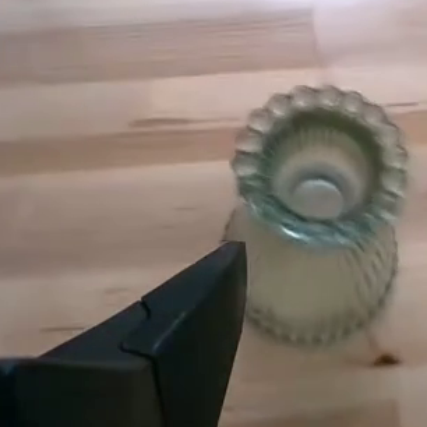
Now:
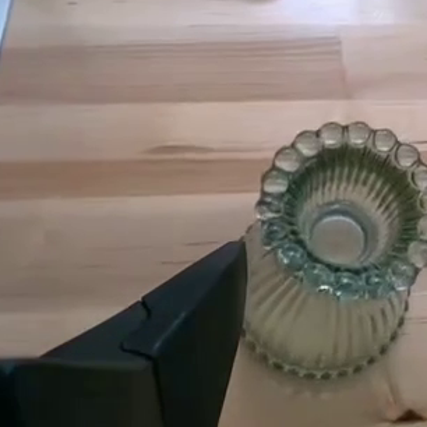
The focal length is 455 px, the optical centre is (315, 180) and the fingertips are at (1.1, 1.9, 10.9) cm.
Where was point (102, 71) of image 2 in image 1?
[84, 51]
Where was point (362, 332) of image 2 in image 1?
[346, 295]
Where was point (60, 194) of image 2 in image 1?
[50, 169]
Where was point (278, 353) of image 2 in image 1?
[268, 316]
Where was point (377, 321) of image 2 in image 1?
[362, 286]
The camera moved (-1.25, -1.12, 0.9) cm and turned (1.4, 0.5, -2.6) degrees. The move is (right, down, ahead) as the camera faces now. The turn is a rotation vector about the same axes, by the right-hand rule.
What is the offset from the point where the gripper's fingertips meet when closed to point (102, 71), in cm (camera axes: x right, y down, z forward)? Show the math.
Match in image 1: (84, 51)
Lens distortion: small
With the camera's turn undone = (84, 51) rotated by (-1.4, -0.5, 2.6) degrees = (86, 52)
Disparity in y = 52 - 71 = -19 px
Pixels from centre = 52 - 180 = -128 px
Depth = (focal length * move down - pixels from centre * move ahead) / disparity = (455 * (-1.12) - (-128) * 0.9) / (-19) = (-509.6 - (-115.2)) / (-19) = -394.4 / (-19) = 20.8 cm
Right of the camera = (x - centre x) * depth / focal length = (102 - 315) * 20.8 / 455 = -9.7 cm
Down from the camera = (y - centre y) * depth / focal length = (71 - 180) * 20.8 / 455 = -5.0 cm
Offset = (right, down, depth) - fingertips = (-9.7, -5.0, 20.8) - (1.1, 1.9, 10.9) = (-10.8, -6.9, 9.9) cm
Would the fingertips close on that exact spot? no
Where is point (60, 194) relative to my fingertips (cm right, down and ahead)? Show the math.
Match in image 1: (50, 169)
Lens distortion: small
With the camera's turn undone = (50, 169) rotated by (-1.4, -0.5, 2.6) degrees = (45, 168)
Disparity in y = 168 - 194 = -26 px
Pixels from centre = 168 - 180 = -12 px
Depth = (focal length * move down - pixels from centre * move ahead) / disparity = (455 * (-1.12) - (-12) * 0.9) / (-26) = (-509.6 - (-10.8)) / (-26) = -498.8 / (-26) = 19.2 cm
Right of the camera = (x - centre x) * depth / focal length = (60 - 315) * 19.2 / 455 = -10.8 cm
Down from the camera = (y - centre y) * depth / focal length = (194 - 180) * 19.2 / 455 = 0.6 cm
Offset = (right, down, depth) - fingertips = (-10.8, 0.6, 19.2) - (1.1, 1.9, 10.9) = (-11.9, -1.3, 8.3) cm
Would the fingertips close on that exact spot? no
